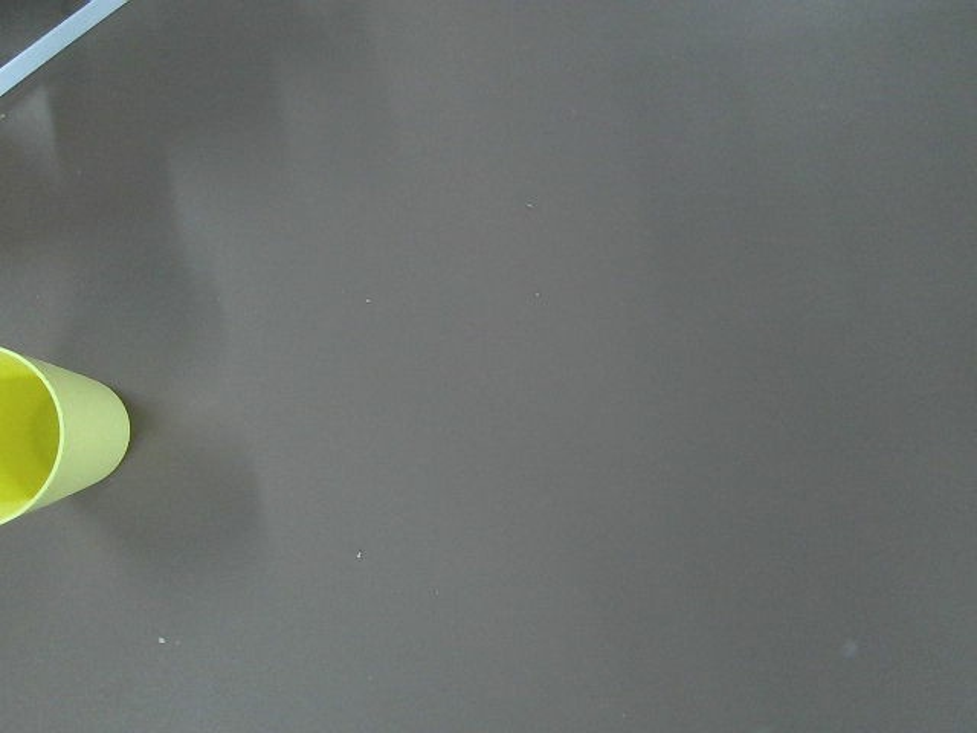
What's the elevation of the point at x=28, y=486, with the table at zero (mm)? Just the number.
18
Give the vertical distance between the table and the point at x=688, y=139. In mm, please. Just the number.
0
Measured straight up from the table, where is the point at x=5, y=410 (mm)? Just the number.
20
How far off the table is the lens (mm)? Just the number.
372
